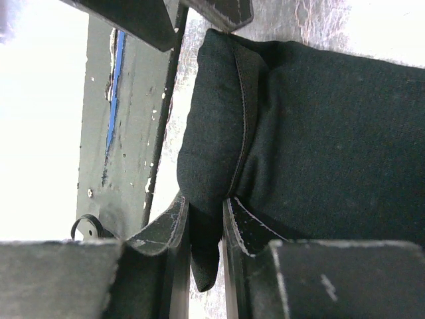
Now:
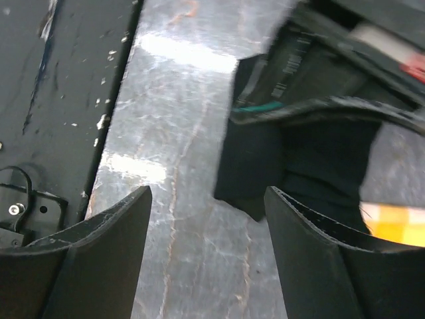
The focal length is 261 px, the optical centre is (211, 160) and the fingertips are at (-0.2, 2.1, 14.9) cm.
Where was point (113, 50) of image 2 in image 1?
[155, 108]
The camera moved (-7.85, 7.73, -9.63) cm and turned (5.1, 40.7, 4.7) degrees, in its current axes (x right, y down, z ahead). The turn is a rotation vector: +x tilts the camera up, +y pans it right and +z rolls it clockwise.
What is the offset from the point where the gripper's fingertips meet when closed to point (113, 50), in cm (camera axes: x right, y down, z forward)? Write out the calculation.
Same point in image 1: (155, 108)
Lens distortion: small
With the camera's turn undone = (155, 108) rotated by (-5.1, -40.7, -4.7) degrees = (-136, 127)
Parallax in x = -136 - 113 = -249 px
Pixels from centre = -136 - 211 = -347 px
Depth = (focal length * move right - pixels from centre * move ahead) / parallax = (261 * (-7.85) - (-347) * (-9.63)) / (-249) = (-2048.85 - 3341.61) / (-249) = -5390.46 / (-249) = 21.6 cm
Right of the camera = (x - centre x) * depth / focal length = (113 - 211) * 21.6 / 261 = -8.1 cm
Down from the camera = (y - centre y) * depth / focal length = (50 - 160) * 21.6 / 261 = -9.1 cm
Offset = (right, down, depth) - fingertips = (-8.1, -9.1, 21.6) - (-0.2, 2.1, 14.9) = (-7.9, -11.2, 6.7) cm
Between the fingers? no
